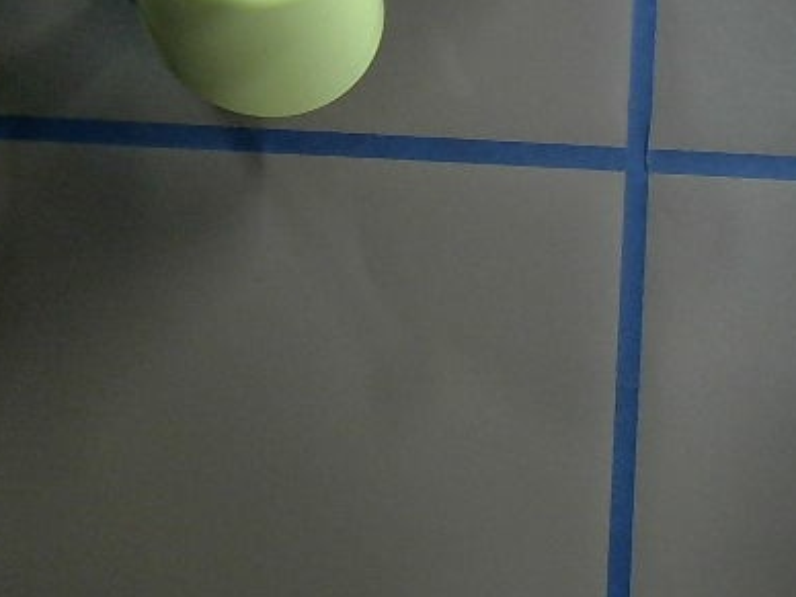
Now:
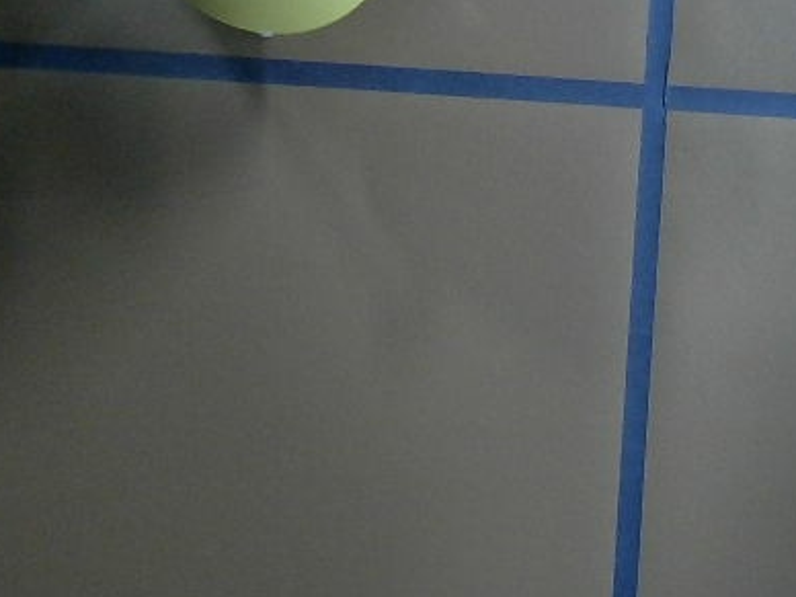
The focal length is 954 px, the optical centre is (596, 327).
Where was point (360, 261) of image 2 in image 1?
[354, 322]
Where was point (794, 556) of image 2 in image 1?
out of view
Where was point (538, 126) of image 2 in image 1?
[525, 190]
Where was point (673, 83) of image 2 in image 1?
[654, 146]
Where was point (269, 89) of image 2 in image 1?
[268, 157]
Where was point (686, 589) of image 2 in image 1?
out of view
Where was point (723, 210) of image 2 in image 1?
[704, 268]
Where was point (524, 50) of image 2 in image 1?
[510, 118]
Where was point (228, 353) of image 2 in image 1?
[228, 413]
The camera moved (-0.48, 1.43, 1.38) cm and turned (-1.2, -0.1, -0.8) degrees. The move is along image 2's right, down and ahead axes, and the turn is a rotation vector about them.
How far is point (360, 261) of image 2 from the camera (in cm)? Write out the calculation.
Same point in image 1: (354, 322)
Lens distortion: small
With the camera's turn undone = (354, 322) rotated by (1.2, 0.1, 0.8) degrees = (356, 299)
Shift in y = 299 - 261 = 38 px
Pixels from centre = 299 - 327 = -28 px
Depth = (focal length × move down - pixels from centre × move ahead) / shift = (954 × 1.43 - (-28) × 1.38) / 38 = (1364.22 - (-38.64)) / 38 = 1402.86 / 38 = 36.9 cm
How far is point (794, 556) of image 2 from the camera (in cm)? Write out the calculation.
Same point in image 1: out of view, so can't triangulate
Estimated depth ≈ 38.7 cm
